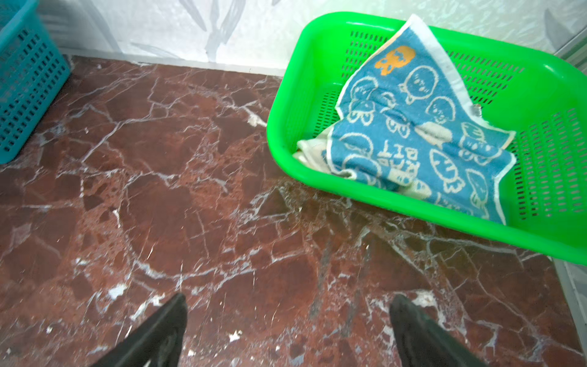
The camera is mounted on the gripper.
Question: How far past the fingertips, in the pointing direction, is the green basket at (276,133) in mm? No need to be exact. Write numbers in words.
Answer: One hundred seventy millimetres.

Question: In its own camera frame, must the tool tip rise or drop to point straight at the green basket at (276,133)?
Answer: Up.

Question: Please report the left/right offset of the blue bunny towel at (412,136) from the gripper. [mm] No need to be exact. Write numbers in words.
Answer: Right: one hundred ninety millimetres.

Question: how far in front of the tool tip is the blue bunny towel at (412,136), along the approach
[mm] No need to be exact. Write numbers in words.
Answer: Two hundred thirty-eight millimetres.

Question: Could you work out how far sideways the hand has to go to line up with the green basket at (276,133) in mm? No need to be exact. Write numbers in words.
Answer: Left: eight millimetres.

